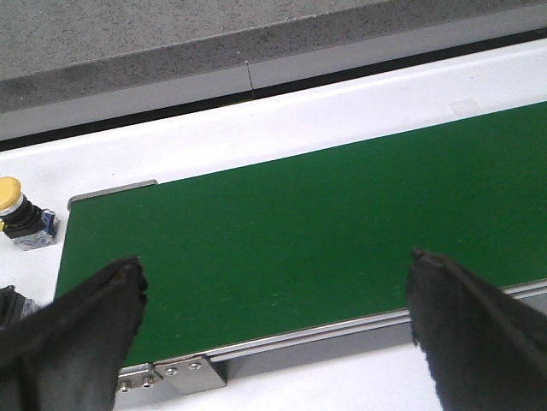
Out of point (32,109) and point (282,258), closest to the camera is point (282,258).
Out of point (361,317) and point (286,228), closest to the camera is point (361,317).
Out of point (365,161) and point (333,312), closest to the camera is point (333,312).
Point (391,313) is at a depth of 0.269 m.
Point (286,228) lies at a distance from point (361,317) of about 0.085 m.
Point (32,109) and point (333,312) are 0.415 m apart.
